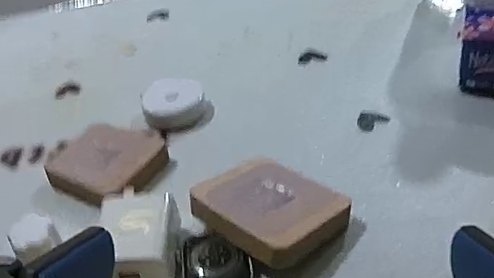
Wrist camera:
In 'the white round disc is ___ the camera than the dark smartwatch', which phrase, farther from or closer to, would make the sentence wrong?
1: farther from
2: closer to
2: closer to
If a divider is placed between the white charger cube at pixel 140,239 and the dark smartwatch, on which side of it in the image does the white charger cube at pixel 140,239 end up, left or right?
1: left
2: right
1: left
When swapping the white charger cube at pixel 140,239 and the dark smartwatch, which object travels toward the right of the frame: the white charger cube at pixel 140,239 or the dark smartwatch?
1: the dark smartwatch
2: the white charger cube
2: the white charger cube
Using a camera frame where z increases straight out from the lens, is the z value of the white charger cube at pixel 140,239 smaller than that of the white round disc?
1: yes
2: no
1: yes
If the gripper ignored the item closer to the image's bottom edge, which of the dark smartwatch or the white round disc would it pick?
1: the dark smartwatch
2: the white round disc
2: the white round disc
